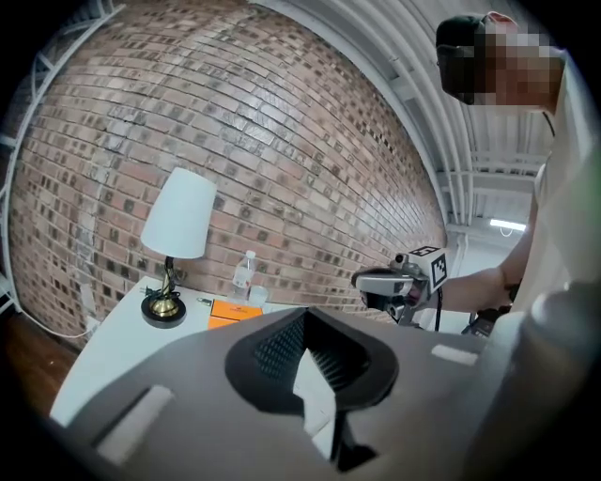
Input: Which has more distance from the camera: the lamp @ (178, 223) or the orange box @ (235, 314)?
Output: the orange box
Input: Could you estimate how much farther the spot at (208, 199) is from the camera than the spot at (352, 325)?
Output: around 21.0 centimetres
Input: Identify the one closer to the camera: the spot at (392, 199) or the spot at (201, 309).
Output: the spot at (201, 309)
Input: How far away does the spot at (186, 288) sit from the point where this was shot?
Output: around 44.4 centimetres
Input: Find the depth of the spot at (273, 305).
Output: around 62.9 centimetres
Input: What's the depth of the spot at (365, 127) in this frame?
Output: around 73.7 centimetres
